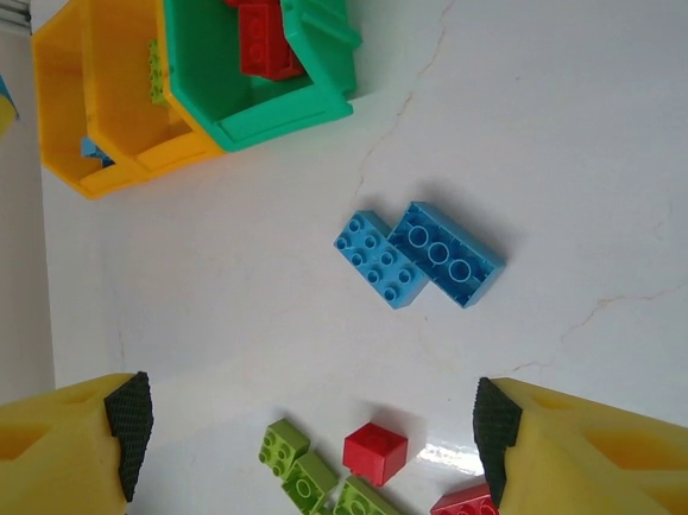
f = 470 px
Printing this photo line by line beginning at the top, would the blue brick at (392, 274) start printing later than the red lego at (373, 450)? no
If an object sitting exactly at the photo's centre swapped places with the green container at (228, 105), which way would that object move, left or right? left
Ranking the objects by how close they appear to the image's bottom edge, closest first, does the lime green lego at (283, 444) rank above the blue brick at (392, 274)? yes
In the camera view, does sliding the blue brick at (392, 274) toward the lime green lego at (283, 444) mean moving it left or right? left
